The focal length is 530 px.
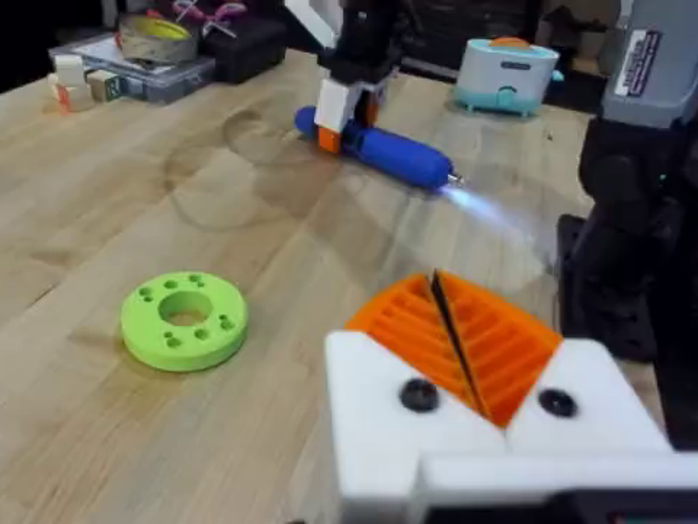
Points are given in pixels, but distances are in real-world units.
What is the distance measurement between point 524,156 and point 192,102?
0.449 m

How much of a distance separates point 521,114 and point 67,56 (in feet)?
2.101

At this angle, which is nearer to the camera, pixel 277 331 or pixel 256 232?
pixel 277 331

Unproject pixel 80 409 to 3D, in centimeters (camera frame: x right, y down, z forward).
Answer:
(-16.3, 9.0, 30.9)

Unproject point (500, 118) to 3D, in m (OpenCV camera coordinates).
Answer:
(0.227, -0.215, 0.822)

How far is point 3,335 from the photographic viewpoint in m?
0.344

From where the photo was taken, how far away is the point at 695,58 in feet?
1.224

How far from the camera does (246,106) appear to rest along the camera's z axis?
0.724 metres

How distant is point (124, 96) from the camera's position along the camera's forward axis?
0.692 metres

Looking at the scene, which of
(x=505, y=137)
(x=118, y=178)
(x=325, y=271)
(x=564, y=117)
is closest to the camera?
(x=325, y=271)

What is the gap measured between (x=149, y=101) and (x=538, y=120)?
0.574m

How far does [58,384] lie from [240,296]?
13.2 cm

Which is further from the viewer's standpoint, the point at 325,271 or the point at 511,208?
the point at 511,208

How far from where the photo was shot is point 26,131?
1.895 ft

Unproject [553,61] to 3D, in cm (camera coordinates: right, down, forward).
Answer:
(29.1, -28.7, 79.2)

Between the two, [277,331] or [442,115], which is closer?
[277,331]

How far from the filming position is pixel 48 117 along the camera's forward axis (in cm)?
61.5

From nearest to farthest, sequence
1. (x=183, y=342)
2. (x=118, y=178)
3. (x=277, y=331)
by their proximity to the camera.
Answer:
(x=183, y=342), (x=277, y=331), (x=118, y=178)

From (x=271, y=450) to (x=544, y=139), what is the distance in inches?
25.06

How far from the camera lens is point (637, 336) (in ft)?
1.437

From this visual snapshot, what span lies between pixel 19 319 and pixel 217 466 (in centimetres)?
18.5

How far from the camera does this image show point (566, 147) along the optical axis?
765 millimetres

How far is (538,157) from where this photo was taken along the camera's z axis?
72.3 centimetres
